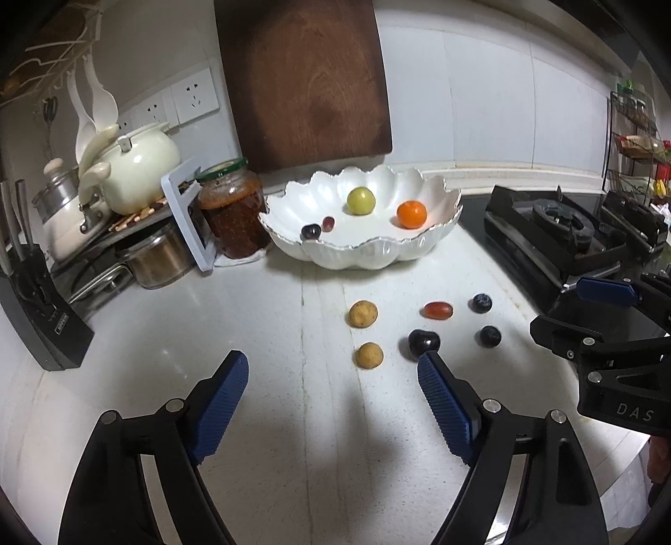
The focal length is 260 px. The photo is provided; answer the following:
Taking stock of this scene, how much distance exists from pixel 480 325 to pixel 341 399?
154 mm

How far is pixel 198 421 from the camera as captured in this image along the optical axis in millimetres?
64

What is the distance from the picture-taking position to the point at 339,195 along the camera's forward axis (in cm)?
45.4

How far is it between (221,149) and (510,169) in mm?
638

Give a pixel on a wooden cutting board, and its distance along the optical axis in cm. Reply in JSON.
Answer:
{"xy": [306, 80], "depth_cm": 32.5}

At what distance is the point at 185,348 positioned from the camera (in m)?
0.264

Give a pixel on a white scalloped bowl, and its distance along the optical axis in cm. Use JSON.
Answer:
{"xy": [361, 252], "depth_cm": 25.4}

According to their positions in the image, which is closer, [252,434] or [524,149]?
[252,434]

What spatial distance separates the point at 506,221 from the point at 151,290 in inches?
23.38

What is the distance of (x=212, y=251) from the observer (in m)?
0.386

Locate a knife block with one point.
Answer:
[38,319]

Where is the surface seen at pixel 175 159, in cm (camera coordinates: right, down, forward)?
(-26.1, -20.8, 33.3)

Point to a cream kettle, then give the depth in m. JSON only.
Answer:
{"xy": [139, 162], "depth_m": 0.270}

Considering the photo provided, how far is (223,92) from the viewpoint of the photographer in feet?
1.097

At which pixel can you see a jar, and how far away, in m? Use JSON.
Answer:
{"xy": [233, 210], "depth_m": 0.333}

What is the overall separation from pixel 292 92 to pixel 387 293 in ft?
1.168

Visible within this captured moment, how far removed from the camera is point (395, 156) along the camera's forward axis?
0.454 metres

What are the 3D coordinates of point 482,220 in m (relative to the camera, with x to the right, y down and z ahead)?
(0.250, -0.107, 0.370)

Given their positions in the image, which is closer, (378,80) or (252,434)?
(252,434)

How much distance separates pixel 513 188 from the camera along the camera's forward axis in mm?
477

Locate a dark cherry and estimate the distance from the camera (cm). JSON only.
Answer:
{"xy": [311, 232], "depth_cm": 36.5}

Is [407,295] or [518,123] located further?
[518,123]

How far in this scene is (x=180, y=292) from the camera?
0.353 m
